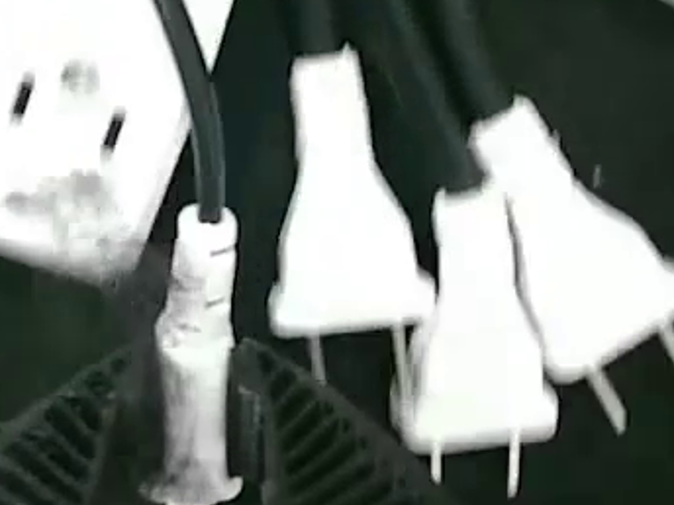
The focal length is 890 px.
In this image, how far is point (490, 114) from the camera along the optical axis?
12.7 centimetres

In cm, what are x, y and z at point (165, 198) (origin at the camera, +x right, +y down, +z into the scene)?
(-2.6, -0.8, 13.2)

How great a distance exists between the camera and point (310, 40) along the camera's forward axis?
12.5 centimetres

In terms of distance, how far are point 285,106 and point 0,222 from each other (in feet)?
0.145

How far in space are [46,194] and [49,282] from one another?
0.086 feet

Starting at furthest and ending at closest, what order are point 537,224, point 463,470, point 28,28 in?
1. point 463,470
2. point 537,224
3. point 28,28

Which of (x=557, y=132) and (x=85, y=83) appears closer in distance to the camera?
(x=85, y=83)

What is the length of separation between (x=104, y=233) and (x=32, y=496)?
34 millimetres

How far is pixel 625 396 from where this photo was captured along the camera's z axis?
15.1cm

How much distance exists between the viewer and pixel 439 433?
0.445ft

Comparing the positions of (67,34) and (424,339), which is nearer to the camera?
(67,34)

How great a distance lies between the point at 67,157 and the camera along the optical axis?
0.110 meters

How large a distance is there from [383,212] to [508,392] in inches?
1.31

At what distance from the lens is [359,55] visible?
12.9 cm

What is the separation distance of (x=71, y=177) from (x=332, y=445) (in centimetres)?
4.7

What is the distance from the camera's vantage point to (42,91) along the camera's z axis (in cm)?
10.7

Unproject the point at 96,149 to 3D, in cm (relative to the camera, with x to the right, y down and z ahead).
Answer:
(-3.0, -1.3, 11.0)

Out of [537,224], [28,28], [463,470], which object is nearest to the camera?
[28,28]

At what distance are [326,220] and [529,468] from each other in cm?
5.9

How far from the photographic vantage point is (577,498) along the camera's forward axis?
0.154 meters

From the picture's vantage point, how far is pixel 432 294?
13.1 cm

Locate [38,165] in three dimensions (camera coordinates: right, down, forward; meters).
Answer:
(-0.038, -0.011, 0.109)

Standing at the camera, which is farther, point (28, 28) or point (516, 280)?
point (516, 280)
